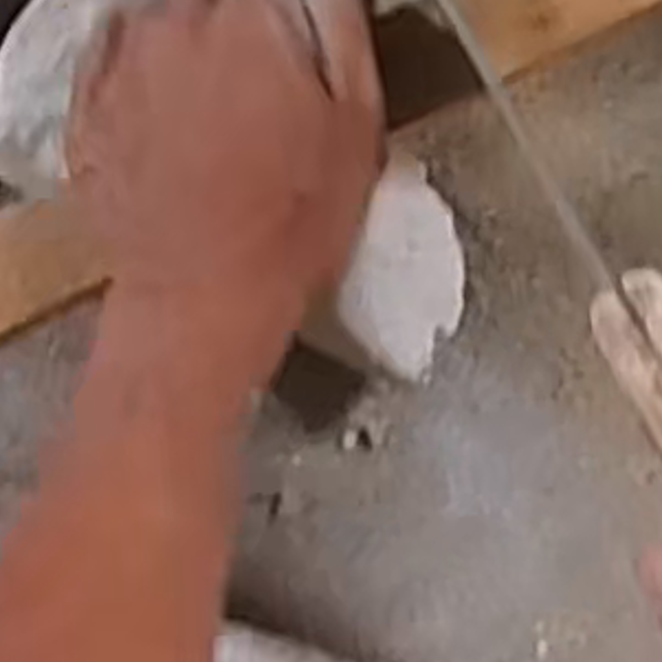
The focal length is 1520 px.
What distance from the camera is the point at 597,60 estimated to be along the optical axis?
1.957ft

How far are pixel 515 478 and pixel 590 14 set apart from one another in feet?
0.697

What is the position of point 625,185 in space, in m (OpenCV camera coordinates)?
(0.115, -0.056, 0.592)

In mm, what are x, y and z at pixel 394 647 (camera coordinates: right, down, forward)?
(26, 128, 613)

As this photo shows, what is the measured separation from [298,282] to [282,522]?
0.206 meters

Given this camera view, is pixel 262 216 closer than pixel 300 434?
Yes

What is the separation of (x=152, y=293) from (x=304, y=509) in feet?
0.718

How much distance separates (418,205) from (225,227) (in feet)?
0.540

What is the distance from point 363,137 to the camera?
0.440 metres

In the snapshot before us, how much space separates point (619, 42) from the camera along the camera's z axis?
59.4cm

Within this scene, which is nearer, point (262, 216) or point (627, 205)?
point (262, 216)

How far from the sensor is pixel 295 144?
0.429 meters

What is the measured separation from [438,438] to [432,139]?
0.120 metres

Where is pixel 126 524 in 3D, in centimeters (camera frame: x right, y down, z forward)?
(-4.6, 4.4, 34.3)

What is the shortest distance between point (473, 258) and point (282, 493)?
12.2 centimetres

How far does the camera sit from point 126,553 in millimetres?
336

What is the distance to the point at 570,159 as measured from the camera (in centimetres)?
59.4

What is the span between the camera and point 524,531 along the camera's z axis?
60.9 cm

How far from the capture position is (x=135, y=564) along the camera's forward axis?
33.6cm

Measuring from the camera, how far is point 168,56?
452 mm
